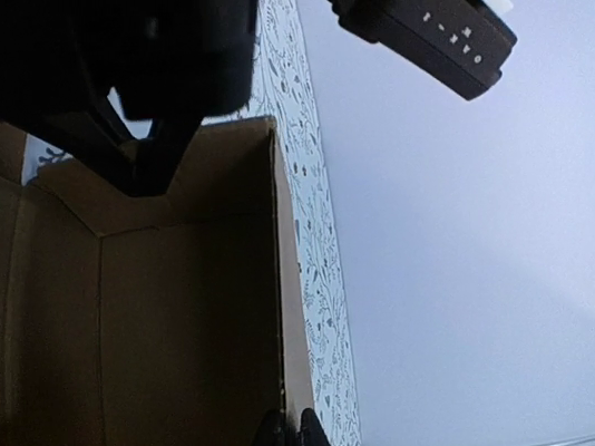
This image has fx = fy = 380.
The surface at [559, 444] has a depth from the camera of 61.1 centimetres.
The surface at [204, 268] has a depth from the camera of 14.9 centimetres.
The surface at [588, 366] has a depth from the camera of 57.6 centimetres.
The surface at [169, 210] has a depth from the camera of 14.8 centimetres.
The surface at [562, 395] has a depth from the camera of 60.1 centimetres.
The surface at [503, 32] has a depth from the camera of 7.6 centimetres.
